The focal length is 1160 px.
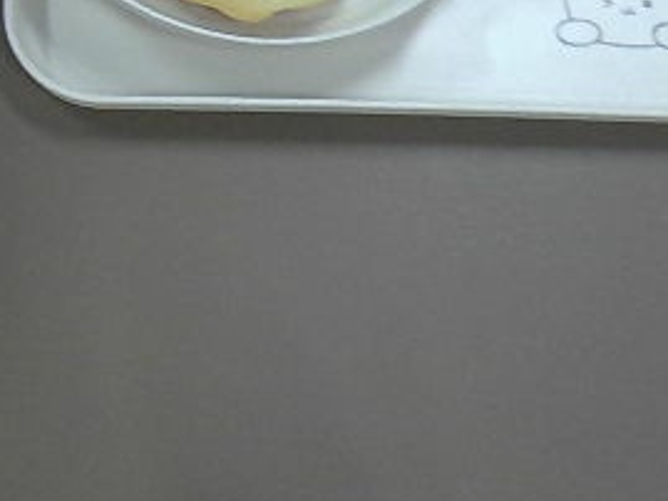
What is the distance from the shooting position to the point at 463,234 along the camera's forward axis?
454 millimetres

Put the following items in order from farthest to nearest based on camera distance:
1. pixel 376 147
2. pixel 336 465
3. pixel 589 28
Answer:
pixel 589 28
pixel 376 147
pixel 336 465

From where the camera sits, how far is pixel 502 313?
447 mm

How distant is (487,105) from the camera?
0.464 m

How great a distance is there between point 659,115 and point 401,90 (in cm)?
10.5

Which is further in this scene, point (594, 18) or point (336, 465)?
point (594, 18)

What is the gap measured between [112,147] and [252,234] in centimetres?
6.2

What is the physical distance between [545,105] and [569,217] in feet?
0.150

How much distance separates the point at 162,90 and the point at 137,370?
109mm

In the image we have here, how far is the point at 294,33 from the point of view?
1.506ft

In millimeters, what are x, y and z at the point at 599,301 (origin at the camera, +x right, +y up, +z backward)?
(104, -20, -456)

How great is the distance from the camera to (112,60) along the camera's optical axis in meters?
0.447

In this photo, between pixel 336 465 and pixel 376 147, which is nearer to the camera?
pixel 336 465

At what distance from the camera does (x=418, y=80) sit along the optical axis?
468 mm

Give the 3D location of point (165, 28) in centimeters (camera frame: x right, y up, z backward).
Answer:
(-6.5, 8.5, -45.5)

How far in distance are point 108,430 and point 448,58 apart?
201 mm

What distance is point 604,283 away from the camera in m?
0.458

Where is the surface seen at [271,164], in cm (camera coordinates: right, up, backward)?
(-2.4, 3.3, -44.9)

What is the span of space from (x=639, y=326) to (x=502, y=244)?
0.062 m

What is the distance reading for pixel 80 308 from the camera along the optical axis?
418mm

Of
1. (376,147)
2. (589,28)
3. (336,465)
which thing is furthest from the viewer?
(589,28)

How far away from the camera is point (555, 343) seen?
1.466 feet
